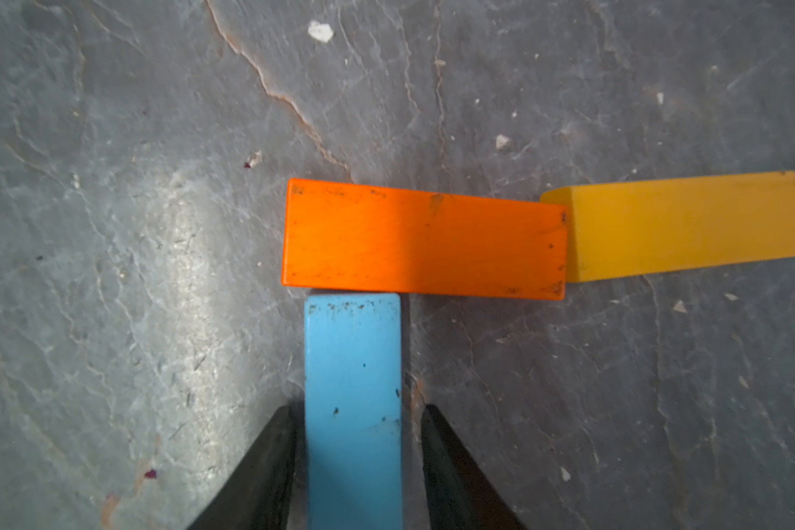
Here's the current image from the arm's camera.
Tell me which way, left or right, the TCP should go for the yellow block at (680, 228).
right
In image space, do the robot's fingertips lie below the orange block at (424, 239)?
yes
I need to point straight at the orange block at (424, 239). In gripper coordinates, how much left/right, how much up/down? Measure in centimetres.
right 1.9, then up 5.2
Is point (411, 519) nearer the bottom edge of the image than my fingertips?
yes
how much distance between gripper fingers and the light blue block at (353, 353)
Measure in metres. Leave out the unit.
0.026
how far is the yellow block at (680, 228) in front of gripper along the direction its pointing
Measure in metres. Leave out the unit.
0.035
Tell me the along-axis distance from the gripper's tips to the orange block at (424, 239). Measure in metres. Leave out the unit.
0.022
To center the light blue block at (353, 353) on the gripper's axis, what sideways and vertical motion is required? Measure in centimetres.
left 0.2, then up 2.5
